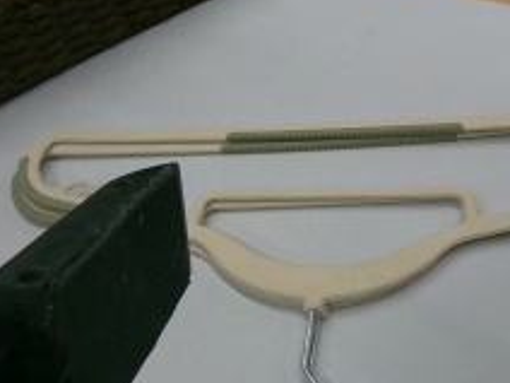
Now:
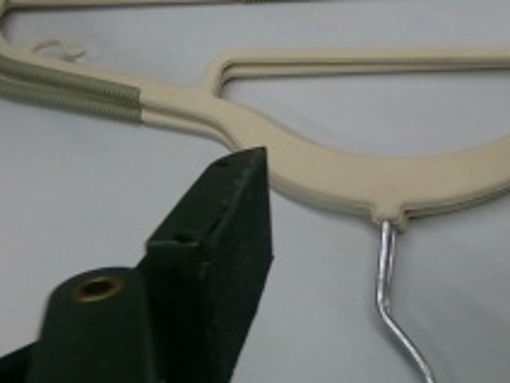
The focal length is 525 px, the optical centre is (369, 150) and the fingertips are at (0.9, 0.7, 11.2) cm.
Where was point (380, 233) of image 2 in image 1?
[308, 319]
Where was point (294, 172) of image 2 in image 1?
[251, 276]
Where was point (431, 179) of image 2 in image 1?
[345, 280]
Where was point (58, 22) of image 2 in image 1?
[86, 168]
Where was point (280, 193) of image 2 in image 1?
[241, 293]
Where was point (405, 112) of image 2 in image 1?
[333, 233]
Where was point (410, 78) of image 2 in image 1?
[340, 209]
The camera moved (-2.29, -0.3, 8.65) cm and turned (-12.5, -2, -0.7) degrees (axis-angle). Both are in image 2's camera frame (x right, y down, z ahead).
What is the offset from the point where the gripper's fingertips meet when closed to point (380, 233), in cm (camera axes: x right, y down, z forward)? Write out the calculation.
In image 1: (308, 319)
Lens distortion: small
Corrected for the turn = (308, 319) rotated by (12.5, 2, 0.7) degrees = (328, 198)
Shift in x = 328 - 380 = -52 px
Pixels from centre = 328 - 369 = -41 px
Depth = (focal length * move right - pixels from centre * move ahead) / shift = (525 * (-2.29) - (-41) * 8.65) / (-52) = (-1202.25 - (-354.65)) / (-52) = -847.6 / (-52) = 16.3 cm
Right of the camera = (x - centre x) * depth / focal length = (380 - 369) * 16.3 / 525 = 0.3 cm
Down from the camera = (y - centre y) * depth / focal length = (233 - 150) * 16.3 / 525 = 2.6 cm
Offset = (right, down, depth) - fingertips = (0.3, 2.6, 16.3) - (0.9, 0.7, 11.2) = (-0.6, 1.9, 5.1) cm
If I closed now, would that point be between the fingertips? no
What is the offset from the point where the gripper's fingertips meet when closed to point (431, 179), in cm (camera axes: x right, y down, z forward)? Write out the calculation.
In image 1: (345, 280)
Lens distortion: small
Corrected for the turn = (345, 280) rotated by (12.5, 2, 0.7) degrees = (363, 163)
Shift in x = 363 - 431 = -68 px
Pixels from centre = 363 - 369 = -6 px
Depth = (focal length * move right - pixels from centre * move ahead) / shift = (525 * (-2.29) - (-6) * 8.65) / (-68) = (-1202.25 - (-51.9)) / (-68) = -1150.35 / (-68) = 16.9 cm
Right of the camera = (x - centre x) * depth / focal length = (431 - 369) * 16.9 / 525 = 2.0 cm
Down from the camera = (y - centre y) * depth / focal length = (179 - 150) * 16.9 / 525 = 0.9 cm
Offset = (right, down, depth) - fingertips = (2.0, 0.9, 16.9) - (0.9, 0.7, 11.2) = (1.1, 0.2, 5.7) cm
If I closed now, would that point be between the fingertips? no
